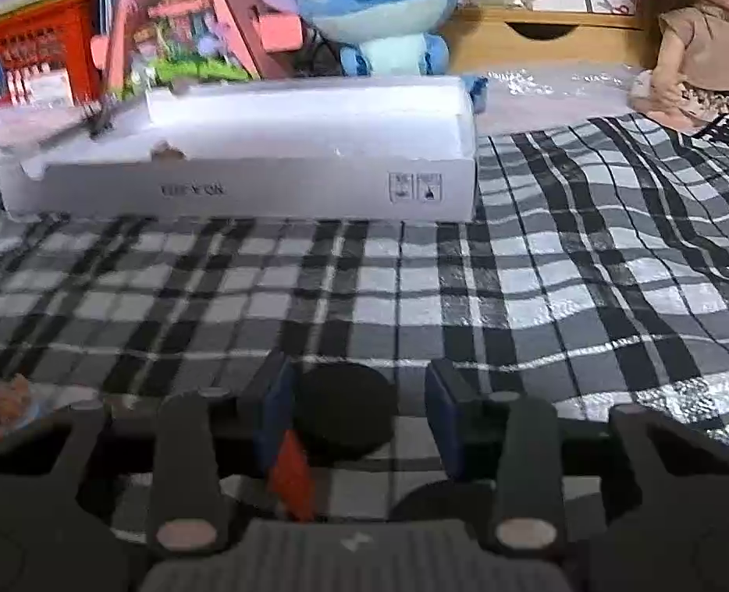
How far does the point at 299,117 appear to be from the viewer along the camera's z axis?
0.467 metres

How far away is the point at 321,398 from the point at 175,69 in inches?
17.48

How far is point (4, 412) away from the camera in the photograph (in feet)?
0.559

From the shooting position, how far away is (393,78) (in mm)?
475

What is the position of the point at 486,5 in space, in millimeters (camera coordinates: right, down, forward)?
(129, -299, 544)

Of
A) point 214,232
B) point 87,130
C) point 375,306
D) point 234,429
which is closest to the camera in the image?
point 234,429

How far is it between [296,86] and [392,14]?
4.12 inches

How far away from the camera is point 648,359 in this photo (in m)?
0.185

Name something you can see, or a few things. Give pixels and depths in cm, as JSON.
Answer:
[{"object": "black disc", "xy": [346, 414], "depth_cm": 17.4}]

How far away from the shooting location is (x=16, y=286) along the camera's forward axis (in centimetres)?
25.8

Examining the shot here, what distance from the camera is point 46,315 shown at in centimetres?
23.4

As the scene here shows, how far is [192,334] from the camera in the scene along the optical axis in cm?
22.2

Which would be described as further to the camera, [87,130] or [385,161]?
[87,130]

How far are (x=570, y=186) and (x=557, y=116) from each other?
188 millimetres

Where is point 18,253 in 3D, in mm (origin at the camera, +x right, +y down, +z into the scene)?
(-195, -19, 287)

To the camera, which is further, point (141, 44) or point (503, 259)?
point (141, 44)

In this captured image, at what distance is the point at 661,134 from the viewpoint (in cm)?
38.4

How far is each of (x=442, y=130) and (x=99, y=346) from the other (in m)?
0.310
